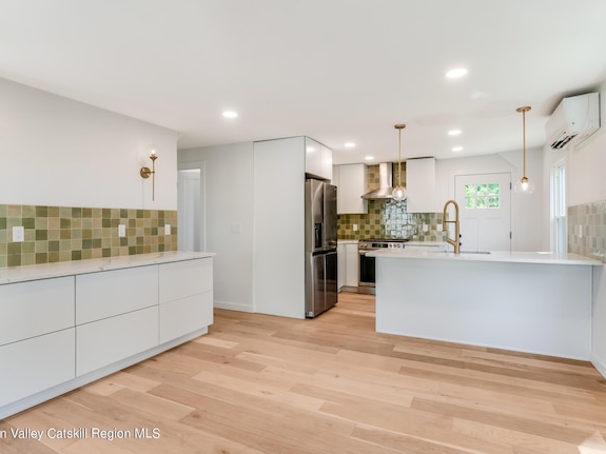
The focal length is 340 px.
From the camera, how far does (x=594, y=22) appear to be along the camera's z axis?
73.0 inches

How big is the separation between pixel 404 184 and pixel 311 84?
3946mm

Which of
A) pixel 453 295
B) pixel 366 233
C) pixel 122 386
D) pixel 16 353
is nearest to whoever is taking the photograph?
pixel 16 353

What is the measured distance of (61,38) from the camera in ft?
6.42

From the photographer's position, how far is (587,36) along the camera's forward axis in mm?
1989

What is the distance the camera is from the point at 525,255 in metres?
3.28

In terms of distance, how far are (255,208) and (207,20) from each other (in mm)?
2957

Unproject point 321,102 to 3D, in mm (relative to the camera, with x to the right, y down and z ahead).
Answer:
(170, -1123, 3067)

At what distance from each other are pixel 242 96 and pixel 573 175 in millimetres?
3243

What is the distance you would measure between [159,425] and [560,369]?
3.11 m

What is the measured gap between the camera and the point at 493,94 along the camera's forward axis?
9.48 ft

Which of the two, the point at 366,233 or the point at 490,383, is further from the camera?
the point at 366,233

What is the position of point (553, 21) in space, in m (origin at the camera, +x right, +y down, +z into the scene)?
(1.34, -1.10, 1.84)

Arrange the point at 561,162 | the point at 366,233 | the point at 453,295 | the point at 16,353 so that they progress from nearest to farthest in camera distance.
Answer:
the point at 16,353 → the point at 453,295 → the point at 561,162 → the point at 366,233

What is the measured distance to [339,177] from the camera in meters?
6.46

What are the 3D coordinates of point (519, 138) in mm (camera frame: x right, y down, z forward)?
(2805, -1151, 4451)

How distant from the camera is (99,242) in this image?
10.3ft

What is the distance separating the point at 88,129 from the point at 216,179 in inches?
77.2

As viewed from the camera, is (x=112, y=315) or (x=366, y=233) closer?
(x=112, y=315)

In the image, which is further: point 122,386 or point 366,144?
point 366,144

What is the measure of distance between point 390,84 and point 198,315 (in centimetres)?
282

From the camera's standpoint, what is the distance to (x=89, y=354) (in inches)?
97.9

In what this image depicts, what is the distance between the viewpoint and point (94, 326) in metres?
2.52
